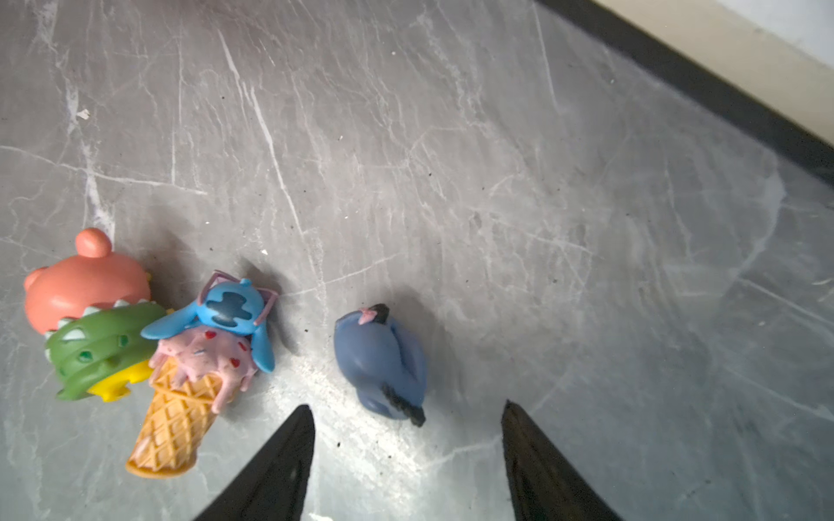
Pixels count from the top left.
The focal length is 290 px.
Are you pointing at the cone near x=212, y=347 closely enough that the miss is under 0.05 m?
no
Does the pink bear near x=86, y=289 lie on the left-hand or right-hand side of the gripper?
left
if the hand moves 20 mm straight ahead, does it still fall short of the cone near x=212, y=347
yes
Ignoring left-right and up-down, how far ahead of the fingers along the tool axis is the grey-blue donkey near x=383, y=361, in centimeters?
2 cm
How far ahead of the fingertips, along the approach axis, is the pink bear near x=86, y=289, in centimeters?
4 cm
